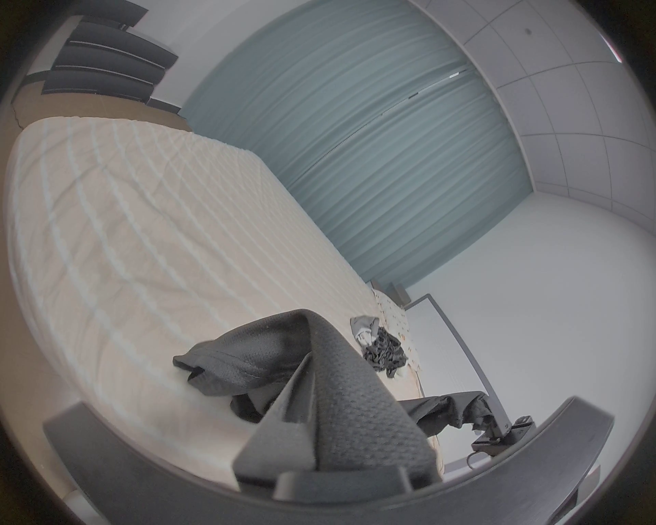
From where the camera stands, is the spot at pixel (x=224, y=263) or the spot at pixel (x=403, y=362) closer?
The spot at pixel (x=224, y=263) is nearer.

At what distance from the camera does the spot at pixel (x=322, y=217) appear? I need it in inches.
I'd estimate 67.6 inches.

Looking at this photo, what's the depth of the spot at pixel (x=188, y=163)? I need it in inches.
About 17.9 inches from the camera.

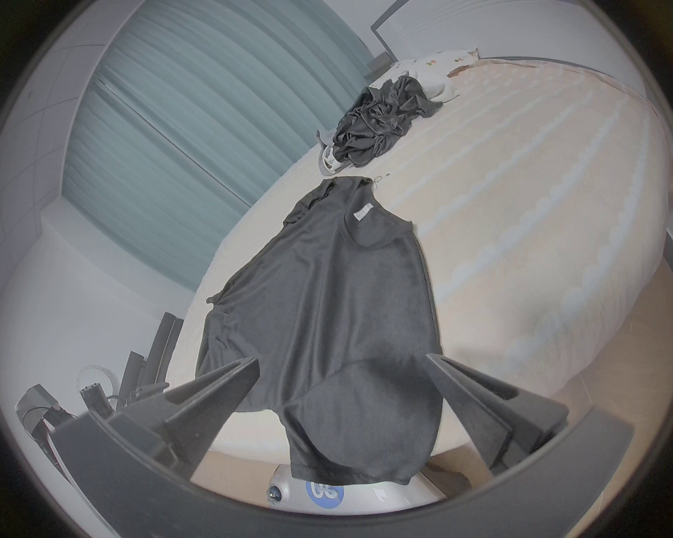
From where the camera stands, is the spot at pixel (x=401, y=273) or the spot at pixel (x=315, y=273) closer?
The spot at pixel (x=401, y=273) is nearer.

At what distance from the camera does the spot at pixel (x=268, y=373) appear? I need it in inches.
I'd estimate 8.6 inches.

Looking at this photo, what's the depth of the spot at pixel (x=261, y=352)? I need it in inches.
About 10.1 inches from the camera.

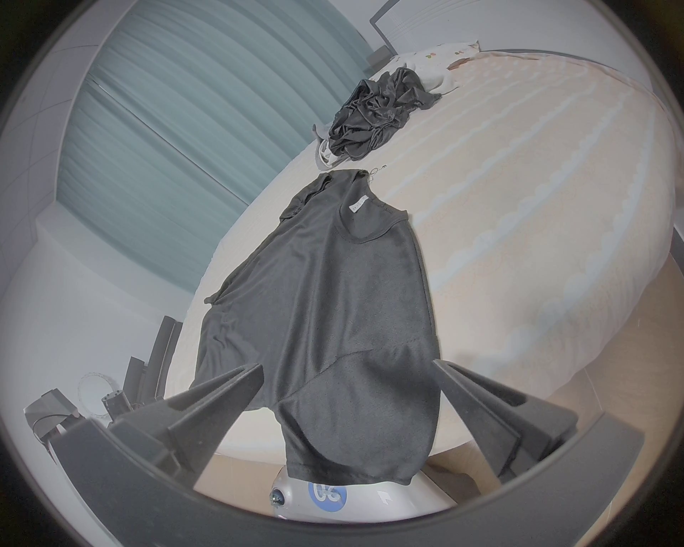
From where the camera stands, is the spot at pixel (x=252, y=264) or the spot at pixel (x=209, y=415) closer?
The spot at pixel (x=209, y=415) is nearer.

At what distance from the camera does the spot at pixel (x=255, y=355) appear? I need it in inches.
I'd estimate 9.9 inches.

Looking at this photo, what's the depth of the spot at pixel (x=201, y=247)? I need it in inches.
About 69.4 inches from the camera.

